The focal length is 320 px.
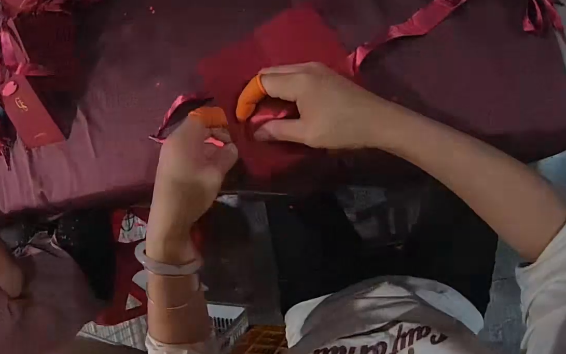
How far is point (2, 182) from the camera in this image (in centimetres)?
50.6

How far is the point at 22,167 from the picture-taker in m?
0.474

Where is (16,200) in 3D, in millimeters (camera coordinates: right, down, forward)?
(-545, 35, 487)

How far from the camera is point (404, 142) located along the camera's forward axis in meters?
0.254

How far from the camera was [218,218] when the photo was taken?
117.0 centimetres

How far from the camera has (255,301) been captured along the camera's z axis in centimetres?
122.5

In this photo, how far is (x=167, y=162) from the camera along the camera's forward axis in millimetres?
249

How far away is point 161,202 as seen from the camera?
246 mm

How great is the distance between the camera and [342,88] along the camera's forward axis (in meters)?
0.249

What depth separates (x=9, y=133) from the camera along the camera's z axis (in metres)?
0.473
